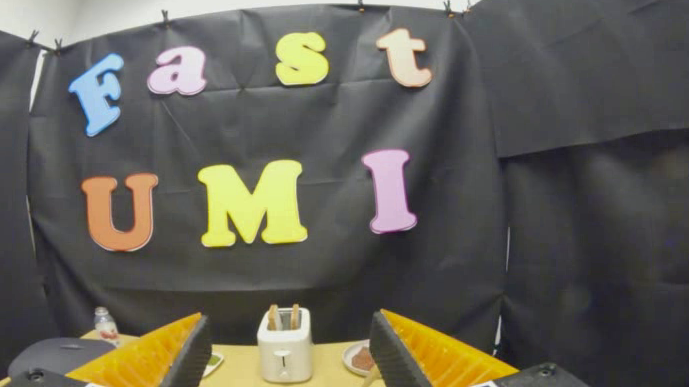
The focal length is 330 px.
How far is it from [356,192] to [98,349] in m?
0.918

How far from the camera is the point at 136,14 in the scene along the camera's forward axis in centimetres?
114.6

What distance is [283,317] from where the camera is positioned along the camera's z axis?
815 millimetres

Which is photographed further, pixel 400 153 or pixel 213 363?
pixel 400 153

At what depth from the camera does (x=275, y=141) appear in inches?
42.28

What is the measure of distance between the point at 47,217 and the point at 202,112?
766 millimetres

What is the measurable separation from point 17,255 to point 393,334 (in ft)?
4.273

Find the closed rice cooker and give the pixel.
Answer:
(54,355)

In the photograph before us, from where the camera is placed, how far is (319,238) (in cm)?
106.6

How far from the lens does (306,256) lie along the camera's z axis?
3.451 feet

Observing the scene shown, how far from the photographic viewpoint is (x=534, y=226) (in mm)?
999

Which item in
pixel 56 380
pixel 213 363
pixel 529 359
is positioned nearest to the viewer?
pixel 56 380

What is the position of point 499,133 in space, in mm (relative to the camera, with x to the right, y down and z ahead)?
(615, -257, 1131)

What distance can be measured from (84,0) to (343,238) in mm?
2118

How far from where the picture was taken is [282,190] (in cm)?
106.7

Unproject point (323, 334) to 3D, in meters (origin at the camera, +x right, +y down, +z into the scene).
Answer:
(-0.056, 0.569, 1.044)

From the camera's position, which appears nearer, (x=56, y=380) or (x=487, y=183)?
(x=56, y=380)

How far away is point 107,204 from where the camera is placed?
89.9 centimetres
